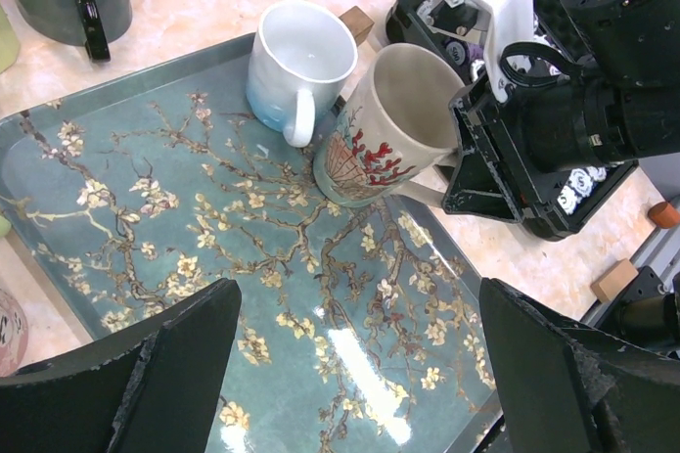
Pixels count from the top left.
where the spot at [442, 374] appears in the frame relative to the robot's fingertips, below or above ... Below
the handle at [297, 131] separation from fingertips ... 226 millimeters
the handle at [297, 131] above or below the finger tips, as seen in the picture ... Above
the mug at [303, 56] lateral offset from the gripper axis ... Left 54 millimeters
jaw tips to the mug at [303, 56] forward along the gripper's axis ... 322 millimeters
